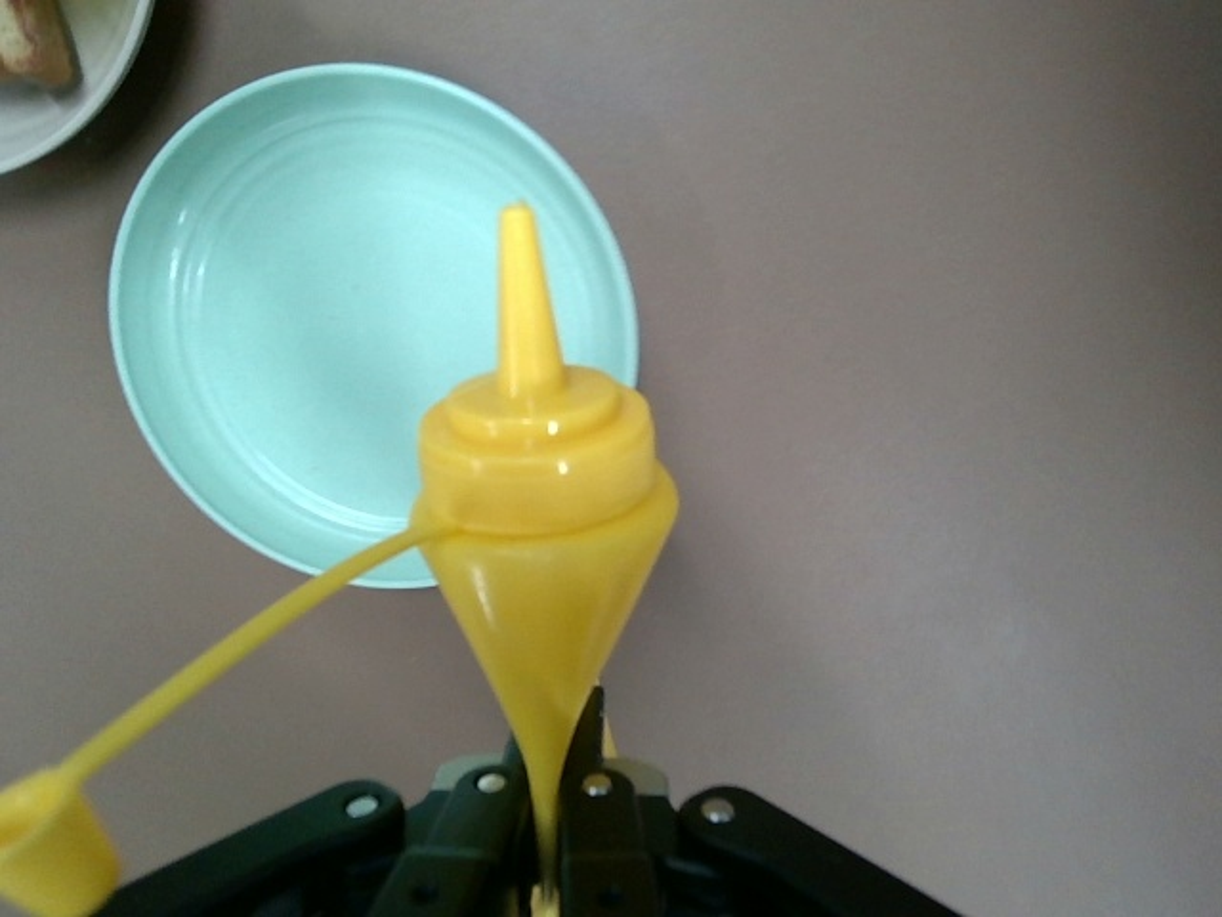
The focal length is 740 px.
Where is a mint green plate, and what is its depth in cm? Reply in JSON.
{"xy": [302, 272], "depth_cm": 29.0}
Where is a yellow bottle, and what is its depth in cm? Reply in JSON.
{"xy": [558, 497], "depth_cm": 11.0}
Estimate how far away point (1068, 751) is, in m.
0.38
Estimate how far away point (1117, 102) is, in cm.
28.7
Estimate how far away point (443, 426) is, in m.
0.11
